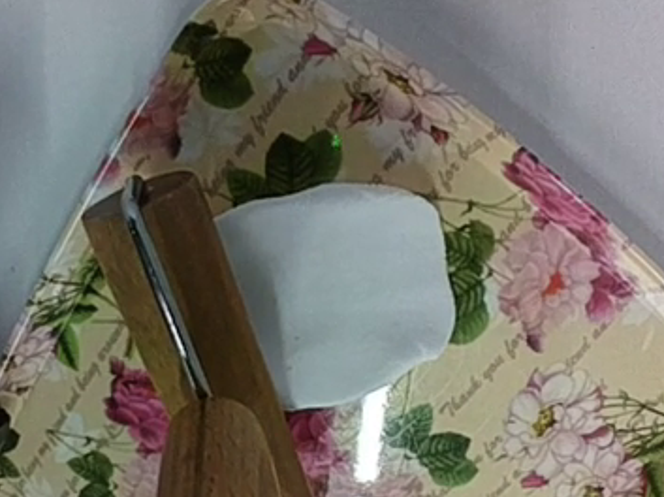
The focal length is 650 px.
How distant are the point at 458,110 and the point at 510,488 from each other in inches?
4.96

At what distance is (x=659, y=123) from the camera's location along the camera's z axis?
0.177 metres

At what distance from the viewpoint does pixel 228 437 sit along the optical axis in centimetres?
12.5

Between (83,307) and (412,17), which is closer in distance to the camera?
(412,17)

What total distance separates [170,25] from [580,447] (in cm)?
18.7

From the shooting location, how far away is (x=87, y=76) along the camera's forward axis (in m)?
0.187

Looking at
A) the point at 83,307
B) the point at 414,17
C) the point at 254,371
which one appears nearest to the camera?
the point at 254,371

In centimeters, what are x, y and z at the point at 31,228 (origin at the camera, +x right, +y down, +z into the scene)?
(-10.0, -0.8, 20.0)

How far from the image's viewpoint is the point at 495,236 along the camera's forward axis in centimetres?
18.8

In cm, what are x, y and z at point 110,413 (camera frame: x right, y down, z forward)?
(-7.7, 5.7, 21.0)

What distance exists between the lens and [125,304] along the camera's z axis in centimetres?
14.5

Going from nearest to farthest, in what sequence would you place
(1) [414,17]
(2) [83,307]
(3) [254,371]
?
(3) [254,371]
(1) [414,17]
(2) [83,307]

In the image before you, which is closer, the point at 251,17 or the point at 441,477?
the point at 251,17

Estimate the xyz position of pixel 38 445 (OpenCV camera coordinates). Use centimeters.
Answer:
(-10.9, 7.3, 21.8)

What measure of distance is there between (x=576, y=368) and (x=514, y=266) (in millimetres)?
40

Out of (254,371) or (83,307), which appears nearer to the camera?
(254,371)

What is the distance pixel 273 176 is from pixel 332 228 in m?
0.030

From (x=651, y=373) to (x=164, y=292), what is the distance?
0.509 feet

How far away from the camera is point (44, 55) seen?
186 mm

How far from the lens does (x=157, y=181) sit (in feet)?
0.495

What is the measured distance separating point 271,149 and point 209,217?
0.139ft

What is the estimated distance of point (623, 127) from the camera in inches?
7.03

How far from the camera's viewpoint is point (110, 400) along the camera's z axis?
8.24 inches
